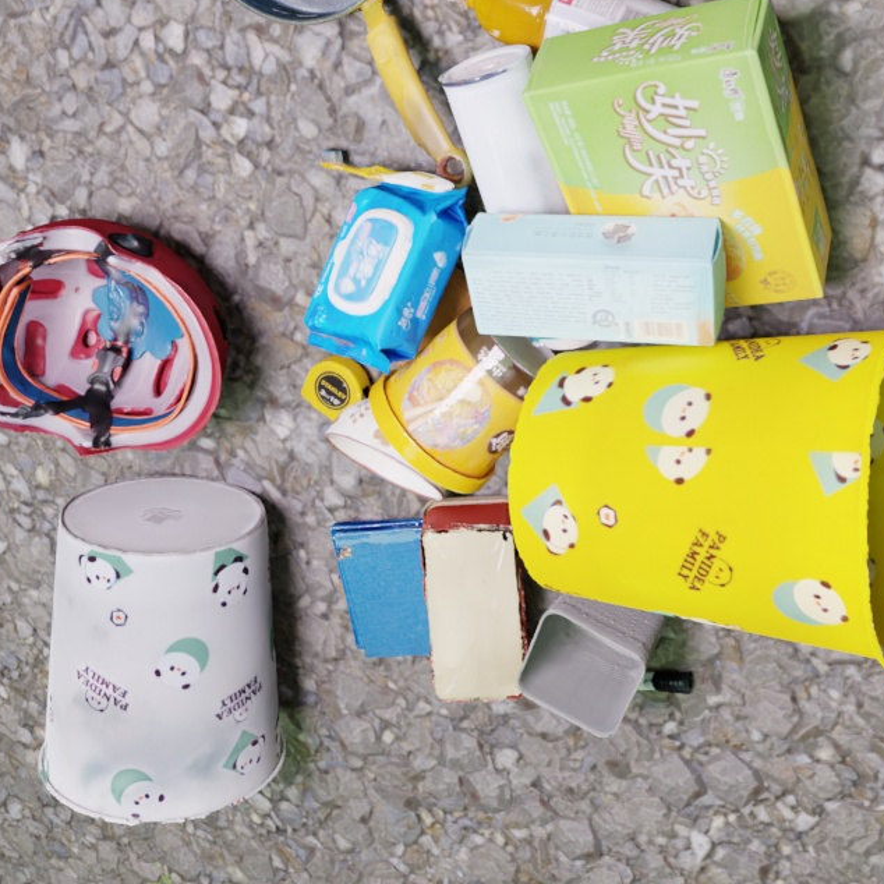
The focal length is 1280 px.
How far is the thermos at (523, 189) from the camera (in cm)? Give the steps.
Edges: (483, 51), (554, 351)
Real size parallel to the image plane ≈ 22.6 cm
Size in pixels = √((554 - 483)² + (351 - 51)²) = 308 px
Depth = focal length · real size / size in pixels = 1280 · 22.6 / 308 = 93.9 cm
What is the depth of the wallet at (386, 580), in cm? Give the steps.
Edges: (374, 520), (386, 657)
Real size parallel to the image plane ≈ 12.6 cm
Size in pixels = √((386 - 374)² + (657 - 520)²) = 138 px
Depth = focal length · real size / size in pixels = 1280 · 12.6 / 138 = 116.9 cm
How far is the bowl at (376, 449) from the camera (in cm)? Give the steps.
Edges: (353, 403), (434, 499)
Real size parallel to the image plane ≈ 10.6 cm
Size in pixels = √((434 - 353)² + (499 - 403)²) = 126 px
Depth = focal length · real size / size in pixels = 1280 · 10.6 / 126 = 107.7 cm
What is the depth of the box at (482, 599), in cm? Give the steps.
Edges: (467, 497), (483, 701)
Real size parallel to the image plane ≈ 17.5 cm
Size in pixels = √((483 - 467)² + (701 - 497)²) = 205 px
Depth = focal length · real size / size in pixels = 1280 · 17.5 / 205 = 109.3 cm
